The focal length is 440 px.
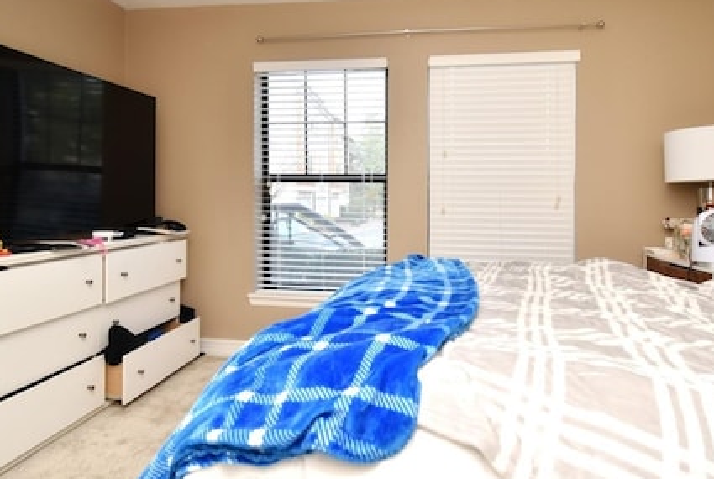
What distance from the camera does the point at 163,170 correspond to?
10.7 ft

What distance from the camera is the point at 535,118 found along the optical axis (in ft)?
9.43

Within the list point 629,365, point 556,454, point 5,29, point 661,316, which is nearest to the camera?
point 556,454

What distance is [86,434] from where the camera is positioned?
2171 mm

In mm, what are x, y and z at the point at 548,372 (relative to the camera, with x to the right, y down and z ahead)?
(379, 260, 881)

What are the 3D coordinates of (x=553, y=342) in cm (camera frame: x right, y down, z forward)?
(47, 24, 106)

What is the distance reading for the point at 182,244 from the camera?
10.0 feet

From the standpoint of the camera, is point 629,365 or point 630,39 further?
point 630,39

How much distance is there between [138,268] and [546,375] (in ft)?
7.87

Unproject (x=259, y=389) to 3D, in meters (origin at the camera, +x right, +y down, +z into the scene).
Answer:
(-0.19, 0.29, 0.89)

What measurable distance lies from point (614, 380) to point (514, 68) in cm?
254

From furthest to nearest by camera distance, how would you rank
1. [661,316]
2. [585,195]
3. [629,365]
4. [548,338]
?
1. [585,195]
2. [661,316]
3. [548,338]
4. [629,365]

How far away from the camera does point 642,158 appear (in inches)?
110

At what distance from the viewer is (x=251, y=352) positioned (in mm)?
1084

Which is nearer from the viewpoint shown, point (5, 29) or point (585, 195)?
point (5, 29)

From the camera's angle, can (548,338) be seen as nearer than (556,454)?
No

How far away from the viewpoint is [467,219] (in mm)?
3010

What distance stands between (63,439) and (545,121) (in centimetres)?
322

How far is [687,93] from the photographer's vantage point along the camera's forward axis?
8.91 feet

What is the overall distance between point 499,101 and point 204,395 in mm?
2632

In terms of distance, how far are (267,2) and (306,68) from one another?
56cm

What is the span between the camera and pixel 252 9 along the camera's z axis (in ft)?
10.1

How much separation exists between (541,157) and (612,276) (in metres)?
1.27
